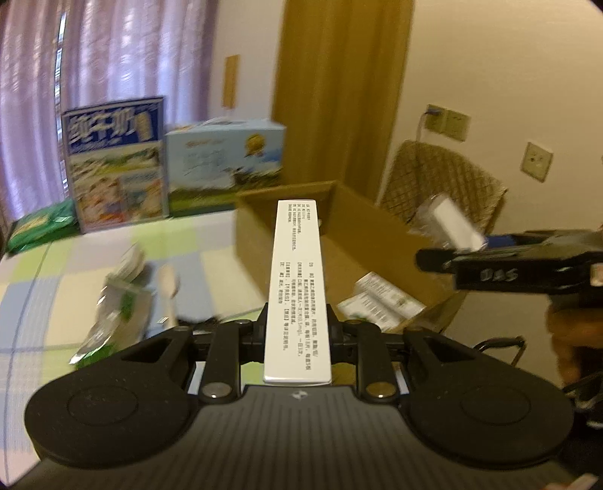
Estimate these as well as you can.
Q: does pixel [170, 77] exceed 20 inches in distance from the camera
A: Yes.
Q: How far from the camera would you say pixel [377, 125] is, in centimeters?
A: Approximately 93.9 centimeters.
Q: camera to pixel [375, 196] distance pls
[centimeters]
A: Approximately 112.6 centimeters.
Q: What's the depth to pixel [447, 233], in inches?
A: Approximately 7.7 inches.
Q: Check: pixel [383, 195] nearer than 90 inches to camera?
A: Yes.
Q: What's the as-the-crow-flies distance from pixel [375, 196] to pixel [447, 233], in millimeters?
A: Approximately 969 millimeters.
